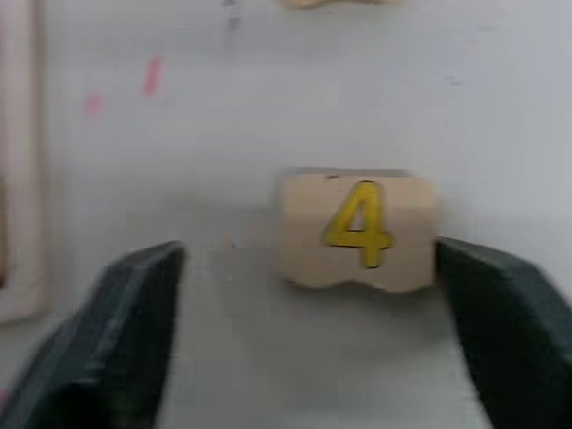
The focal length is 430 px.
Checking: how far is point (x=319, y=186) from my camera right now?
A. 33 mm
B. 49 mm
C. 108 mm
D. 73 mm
C

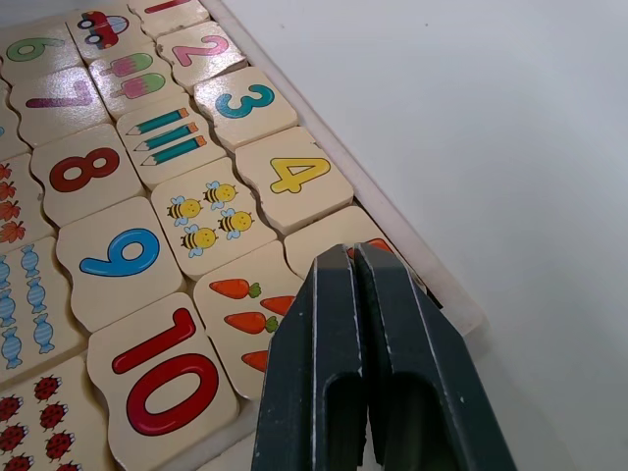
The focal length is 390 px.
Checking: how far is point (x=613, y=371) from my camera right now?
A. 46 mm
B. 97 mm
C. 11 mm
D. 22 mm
B

